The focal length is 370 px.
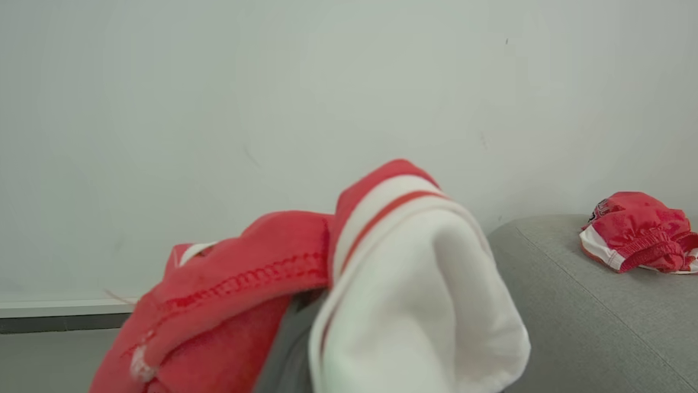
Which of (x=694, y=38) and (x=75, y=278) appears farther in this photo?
(x=694, y=38)

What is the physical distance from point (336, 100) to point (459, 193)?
33.3 cm

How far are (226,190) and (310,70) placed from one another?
23.7 centimetres

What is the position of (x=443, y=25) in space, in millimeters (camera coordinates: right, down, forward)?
(147, -266, 606)

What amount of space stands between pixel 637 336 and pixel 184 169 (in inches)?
26.49

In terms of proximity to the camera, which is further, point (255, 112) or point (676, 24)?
point (676, 24)

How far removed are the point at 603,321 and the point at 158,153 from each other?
0.677 meters

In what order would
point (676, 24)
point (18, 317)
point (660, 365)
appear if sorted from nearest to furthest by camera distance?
point (660, 365) < point (18, 317) < point (676, 24)

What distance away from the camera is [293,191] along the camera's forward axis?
664 mm

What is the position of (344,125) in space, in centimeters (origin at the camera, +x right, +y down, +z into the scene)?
(-0.8, -11.8, 63.5)

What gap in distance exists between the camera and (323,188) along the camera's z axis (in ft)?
2.224

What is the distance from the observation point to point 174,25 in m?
0.496

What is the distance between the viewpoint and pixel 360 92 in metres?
0.617

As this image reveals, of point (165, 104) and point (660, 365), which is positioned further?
point (165, 104)

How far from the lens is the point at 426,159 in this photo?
0.715 meters

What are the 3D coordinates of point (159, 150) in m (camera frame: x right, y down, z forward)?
(-0.289, -0.070, 0.562)

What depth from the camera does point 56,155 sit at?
0.519m

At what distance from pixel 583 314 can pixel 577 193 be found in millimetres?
459

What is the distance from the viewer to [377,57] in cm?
59.8

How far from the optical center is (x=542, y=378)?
534mm

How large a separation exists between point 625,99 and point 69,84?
3.239ft

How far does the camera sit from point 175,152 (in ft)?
1.871

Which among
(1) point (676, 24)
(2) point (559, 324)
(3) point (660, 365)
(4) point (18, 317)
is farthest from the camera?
(1) point (676, 24)
